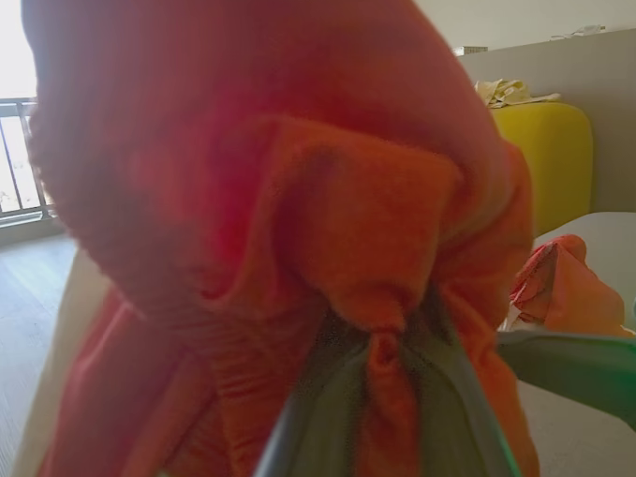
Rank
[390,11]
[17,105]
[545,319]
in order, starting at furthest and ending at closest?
[17,105]
[545,319]
[390,11]

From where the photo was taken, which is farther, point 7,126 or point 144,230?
point 7,126

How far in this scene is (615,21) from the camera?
1.447 m

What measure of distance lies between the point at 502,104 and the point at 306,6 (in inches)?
59.82

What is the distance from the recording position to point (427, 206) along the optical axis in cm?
8.0

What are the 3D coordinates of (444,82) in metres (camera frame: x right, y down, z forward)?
(0.023, -0.029, 0.082)

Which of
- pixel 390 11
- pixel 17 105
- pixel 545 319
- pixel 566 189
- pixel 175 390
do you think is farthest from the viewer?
pixel 17 105

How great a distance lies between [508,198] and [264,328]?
0.057 m

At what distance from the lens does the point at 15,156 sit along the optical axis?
324.5cm

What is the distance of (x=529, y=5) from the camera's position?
5.556 ft

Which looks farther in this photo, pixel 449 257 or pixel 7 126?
pixel 7 126

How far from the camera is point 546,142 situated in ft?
3.999

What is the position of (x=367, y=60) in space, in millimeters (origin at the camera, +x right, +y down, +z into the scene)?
(9, -32, 81)

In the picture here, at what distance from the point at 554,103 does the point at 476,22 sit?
793mm

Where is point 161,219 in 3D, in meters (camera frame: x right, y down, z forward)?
(-0.028, -0.003, 0.089)

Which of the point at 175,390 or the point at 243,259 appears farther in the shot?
the point at 175,390

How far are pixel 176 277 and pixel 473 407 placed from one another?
0.058m

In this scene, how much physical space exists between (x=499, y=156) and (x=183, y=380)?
0.272 feet

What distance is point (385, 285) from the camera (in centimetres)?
8.3

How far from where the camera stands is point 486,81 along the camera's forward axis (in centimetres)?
159.8

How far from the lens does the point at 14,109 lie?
3.247m

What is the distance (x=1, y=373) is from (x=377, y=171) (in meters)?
1.785

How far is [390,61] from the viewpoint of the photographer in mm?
81
